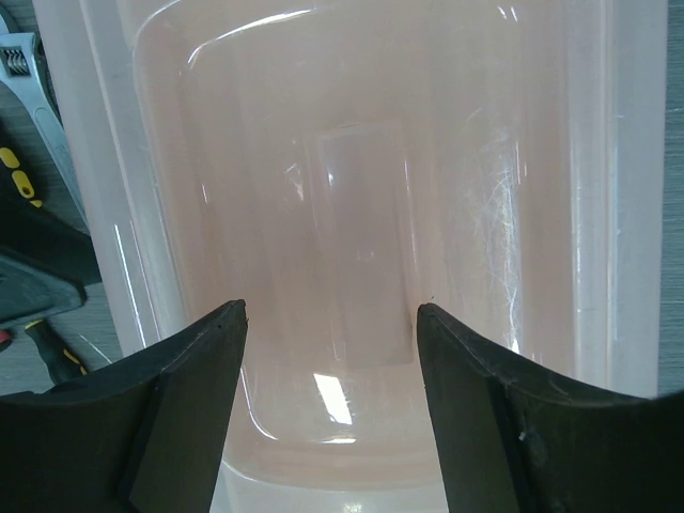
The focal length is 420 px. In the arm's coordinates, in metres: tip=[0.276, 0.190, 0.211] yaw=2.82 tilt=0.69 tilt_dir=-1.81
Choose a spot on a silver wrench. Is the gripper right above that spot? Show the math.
Silver wrench: at (22, 66)
Where the gripper would land: (350, 236)
Error right in the picture ≈ -0.257 m
Error up in the picture ≈ 0.136 m
Picture right, in the arm's axes = (cos(yaw), sin(yaw)) = (cos(2.82), sin(2.82)) = (-0.949, 0.316)
Picture up, in the arm's axes = (-sin(yaw), cos(yaw)) = (-0.316, -0.949)
Move = error right × picture right + error up × picture up = -0.257 × (-0.949, 0.316) + 0.136 × (-0.316, -0.949) = (0.201, -0.210) m
Goal = tip + move = (0.276, 0.190) + (0.201, -0.210) = (0.477, -0.020) m
Distance to move = √(0.201² + (-0.210)²) = 0.291 m
Lined up (within 0.02 m)? 0.291 ≥ 0.02, so no
